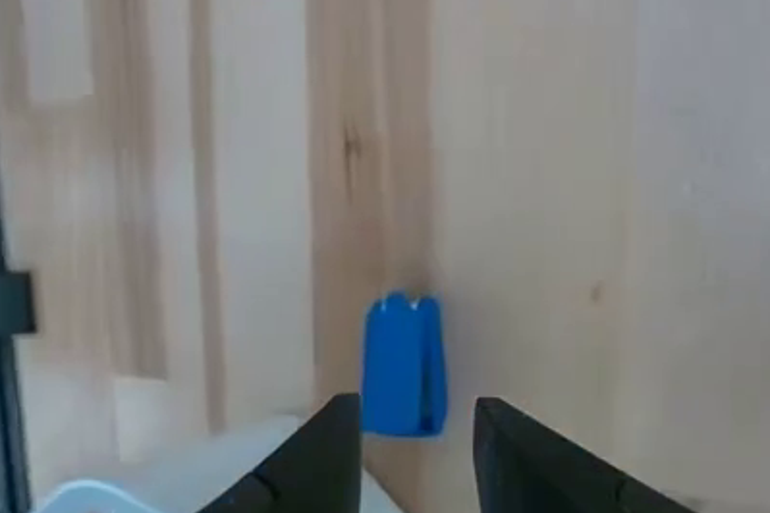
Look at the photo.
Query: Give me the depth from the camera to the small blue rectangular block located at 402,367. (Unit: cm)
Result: 16.7
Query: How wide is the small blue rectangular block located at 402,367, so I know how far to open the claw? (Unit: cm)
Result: 2.3
